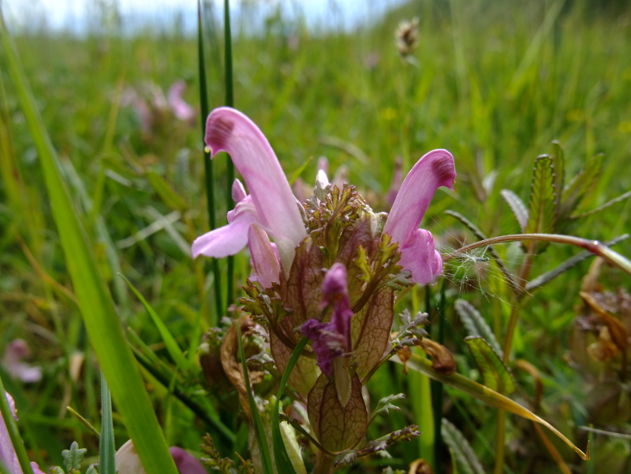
Check: the curved flower tube located at (x=260, y=186) nearer than 8 cm to camera? Write 1 for yes and 0 for no.
1

How far is the curved flower tube located at (x=260, y=186) to the flower cluster located at (x=322, y=268)?
1.0 cm

What's the 3D distance the spot at (x=248, y=134) to the spot at (x=293, y=295)?
1.5 cm

